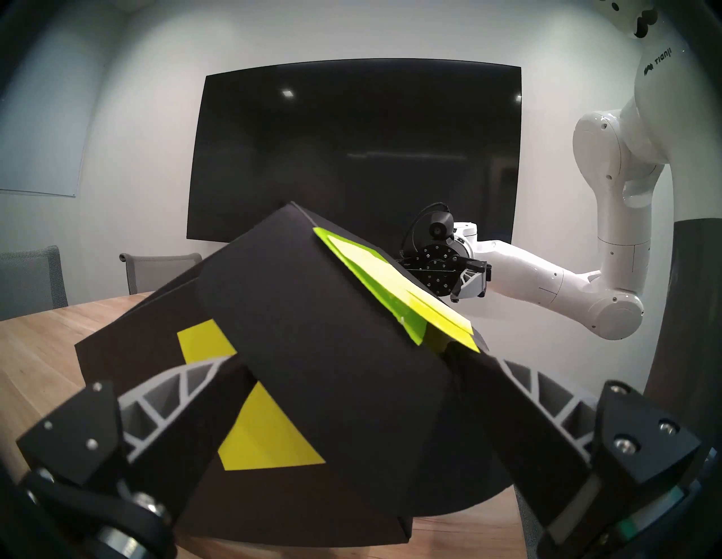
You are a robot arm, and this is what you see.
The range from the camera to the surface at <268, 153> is 1316 mm.
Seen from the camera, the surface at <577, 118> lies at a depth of 1121 mm.
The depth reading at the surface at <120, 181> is 1663 mm.
